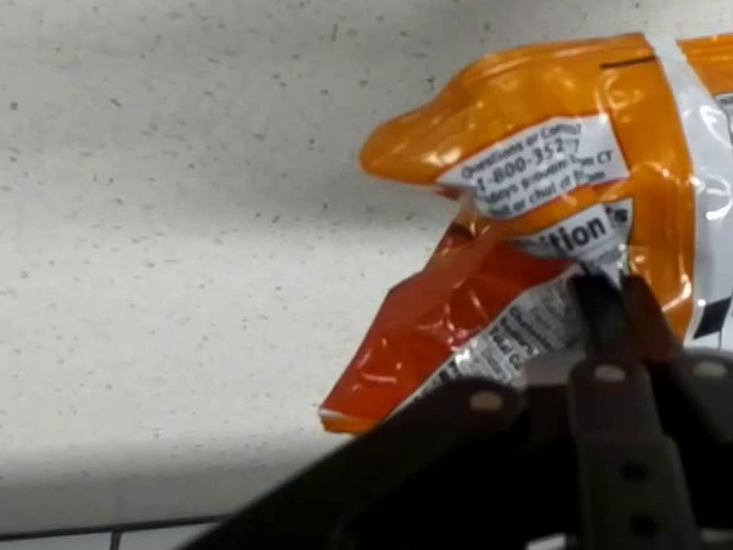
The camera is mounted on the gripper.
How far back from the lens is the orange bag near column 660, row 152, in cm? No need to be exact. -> Depth: 16 cm.
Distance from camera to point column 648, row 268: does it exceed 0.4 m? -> No
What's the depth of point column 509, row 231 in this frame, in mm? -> Around 162 mm.
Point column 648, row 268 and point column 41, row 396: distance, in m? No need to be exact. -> Approximately 0.32 m.
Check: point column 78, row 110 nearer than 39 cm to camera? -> Yes
